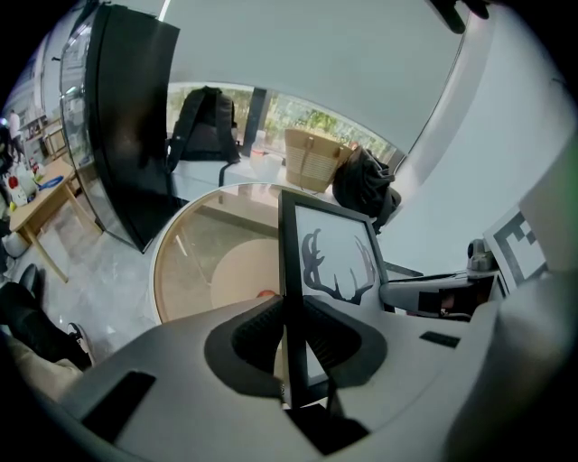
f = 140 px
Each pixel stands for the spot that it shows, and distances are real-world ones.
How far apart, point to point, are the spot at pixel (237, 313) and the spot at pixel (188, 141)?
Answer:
75.7cm.
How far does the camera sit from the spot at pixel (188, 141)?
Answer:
48.1cm.
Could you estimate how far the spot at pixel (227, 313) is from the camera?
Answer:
7.1cm.
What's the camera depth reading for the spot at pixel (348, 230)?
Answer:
15.9cm.
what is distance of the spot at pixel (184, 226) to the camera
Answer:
29.4cm.
